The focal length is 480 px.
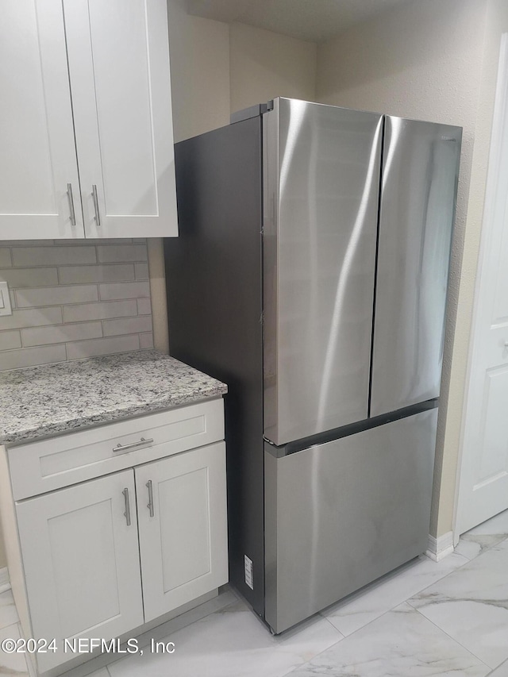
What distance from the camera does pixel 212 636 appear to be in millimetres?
1737

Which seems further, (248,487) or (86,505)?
(248,487)

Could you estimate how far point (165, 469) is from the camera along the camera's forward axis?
156cm

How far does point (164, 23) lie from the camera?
1.54m

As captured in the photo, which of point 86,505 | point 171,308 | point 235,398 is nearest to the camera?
point 86,505

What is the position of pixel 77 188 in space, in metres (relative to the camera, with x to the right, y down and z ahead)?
(-0.54, -0.46, 1.49)

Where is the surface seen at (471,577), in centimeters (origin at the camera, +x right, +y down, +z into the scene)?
(91, 100, 203)

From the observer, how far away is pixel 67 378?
172 cm

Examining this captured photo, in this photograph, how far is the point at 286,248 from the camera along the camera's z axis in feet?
4.56

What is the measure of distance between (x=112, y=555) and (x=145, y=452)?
340 millimetres

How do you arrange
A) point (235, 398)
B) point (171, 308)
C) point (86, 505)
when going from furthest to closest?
1. point (171, 308)
2. point (235, 398)
3. point (86, 505)

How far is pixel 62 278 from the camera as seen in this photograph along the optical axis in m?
1.85

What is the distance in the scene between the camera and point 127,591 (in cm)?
157

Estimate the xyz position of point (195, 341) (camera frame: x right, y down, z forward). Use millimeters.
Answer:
(-229, 12, 1901)

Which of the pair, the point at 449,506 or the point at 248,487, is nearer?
the point at 248,487

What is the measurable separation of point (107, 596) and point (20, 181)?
1297mm

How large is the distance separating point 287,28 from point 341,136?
1.07 m

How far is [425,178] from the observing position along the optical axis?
164 cm

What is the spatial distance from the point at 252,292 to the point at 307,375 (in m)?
0.31

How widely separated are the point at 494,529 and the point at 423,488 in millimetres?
647

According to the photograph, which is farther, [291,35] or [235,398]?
[291,35]

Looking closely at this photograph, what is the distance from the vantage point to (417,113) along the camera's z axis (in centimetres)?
193

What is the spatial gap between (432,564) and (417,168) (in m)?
1.64
